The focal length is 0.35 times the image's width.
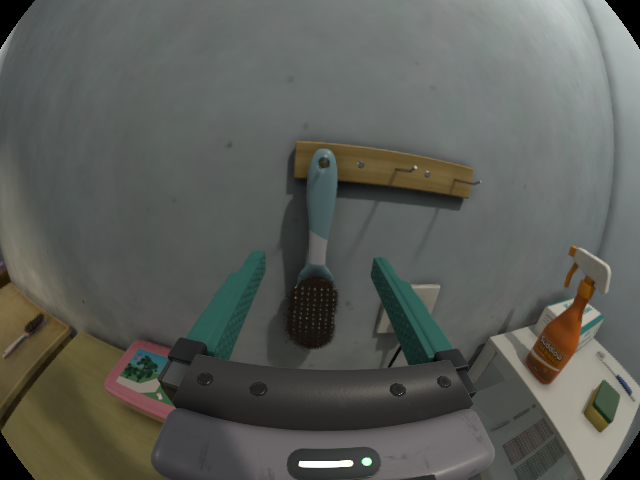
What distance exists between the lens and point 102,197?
23.1 centimetres

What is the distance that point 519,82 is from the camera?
7.38 inches

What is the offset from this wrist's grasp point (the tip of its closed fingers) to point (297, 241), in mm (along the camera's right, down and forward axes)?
(-26, -17, 98)

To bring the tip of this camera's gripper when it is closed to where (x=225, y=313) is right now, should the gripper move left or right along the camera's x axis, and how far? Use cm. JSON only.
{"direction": "left", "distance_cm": 4.2}

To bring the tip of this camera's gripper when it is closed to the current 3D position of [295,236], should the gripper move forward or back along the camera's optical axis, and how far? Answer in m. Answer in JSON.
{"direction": "forward", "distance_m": 0.096}

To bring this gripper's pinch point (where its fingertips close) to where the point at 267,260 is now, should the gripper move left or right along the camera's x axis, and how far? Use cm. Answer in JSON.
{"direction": "left", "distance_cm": 6.5}

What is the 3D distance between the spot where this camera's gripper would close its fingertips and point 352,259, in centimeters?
11.6

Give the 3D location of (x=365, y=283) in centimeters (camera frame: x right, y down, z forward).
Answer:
(6.0, 5.7, 28.8)

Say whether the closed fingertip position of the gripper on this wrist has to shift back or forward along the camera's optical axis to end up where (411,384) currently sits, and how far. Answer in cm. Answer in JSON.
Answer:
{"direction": "back", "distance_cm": 11.7}

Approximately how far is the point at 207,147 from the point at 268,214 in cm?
11.0

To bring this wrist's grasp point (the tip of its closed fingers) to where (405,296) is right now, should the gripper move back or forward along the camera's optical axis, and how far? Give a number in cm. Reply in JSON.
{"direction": "back", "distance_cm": 5.5}

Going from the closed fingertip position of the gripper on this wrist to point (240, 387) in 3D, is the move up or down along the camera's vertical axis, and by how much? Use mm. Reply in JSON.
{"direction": "down", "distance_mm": 20}

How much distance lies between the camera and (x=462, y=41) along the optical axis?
17.5cm

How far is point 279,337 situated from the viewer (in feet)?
1.039

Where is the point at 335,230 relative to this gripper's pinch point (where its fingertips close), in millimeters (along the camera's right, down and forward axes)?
(19, -29, 95)

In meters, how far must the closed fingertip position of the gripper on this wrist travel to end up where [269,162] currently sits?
0.135

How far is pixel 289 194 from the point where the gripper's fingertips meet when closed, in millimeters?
111

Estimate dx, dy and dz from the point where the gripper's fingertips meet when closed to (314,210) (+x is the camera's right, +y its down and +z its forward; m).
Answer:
(-0.005, -0.047, 0.047)

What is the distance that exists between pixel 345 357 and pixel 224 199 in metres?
0.302

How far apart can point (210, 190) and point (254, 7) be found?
0.247 m
